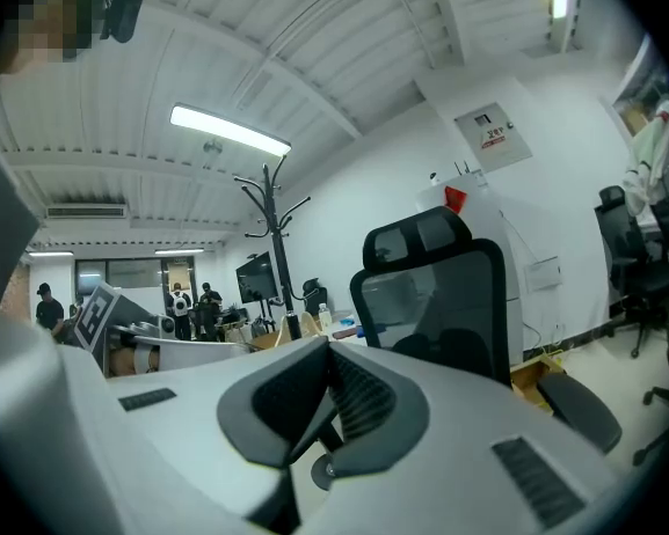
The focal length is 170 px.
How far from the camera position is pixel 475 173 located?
32.77 inches

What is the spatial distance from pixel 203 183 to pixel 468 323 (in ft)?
9.487

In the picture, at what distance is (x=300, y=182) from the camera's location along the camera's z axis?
248.0 centimetres

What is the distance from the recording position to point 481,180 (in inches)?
32.25

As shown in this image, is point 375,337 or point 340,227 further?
point 340,227

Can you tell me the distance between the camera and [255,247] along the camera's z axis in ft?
10.993

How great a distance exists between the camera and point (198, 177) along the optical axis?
1.748 metres

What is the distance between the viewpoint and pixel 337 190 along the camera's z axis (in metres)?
2.105

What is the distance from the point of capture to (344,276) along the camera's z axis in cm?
212.8

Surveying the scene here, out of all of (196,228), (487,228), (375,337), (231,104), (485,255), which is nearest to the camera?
(485,255)

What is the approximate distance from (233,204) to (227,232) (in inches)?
40.26

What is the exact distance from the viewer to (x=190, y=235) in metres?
3.479

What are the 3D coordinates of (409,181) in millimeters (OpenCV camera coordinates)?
(767, -858, 1564)

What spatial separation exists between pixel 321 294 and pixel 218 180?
2170 millimetres

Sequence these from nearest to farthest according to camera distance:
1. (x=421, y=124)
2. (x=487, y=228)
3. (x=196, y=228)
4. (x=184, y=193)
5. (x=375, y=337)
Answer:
1. (x=375, y=337)
2. (x=487, y=228)
3. (x=421, y=124)
4. (x=184, y=193)
5. (x=196, y=228)

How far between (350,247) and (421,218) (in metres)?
1.518

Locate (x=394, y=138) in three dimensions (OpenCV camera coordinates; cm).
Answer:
(68.2, -141.1, 158.6)

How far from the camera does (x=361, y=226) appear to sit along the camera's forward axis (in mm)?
1959

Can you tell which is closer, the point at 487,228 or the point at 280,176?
the point at 487,228

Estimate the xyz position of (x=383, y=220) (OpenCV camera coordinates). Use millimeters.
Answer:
(526, -500, 1801)

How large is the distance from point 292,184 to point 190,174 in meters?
1.516

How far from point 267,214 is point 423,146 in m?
1.683

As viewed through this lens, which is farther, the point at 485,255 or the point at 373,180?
the point at 373,180
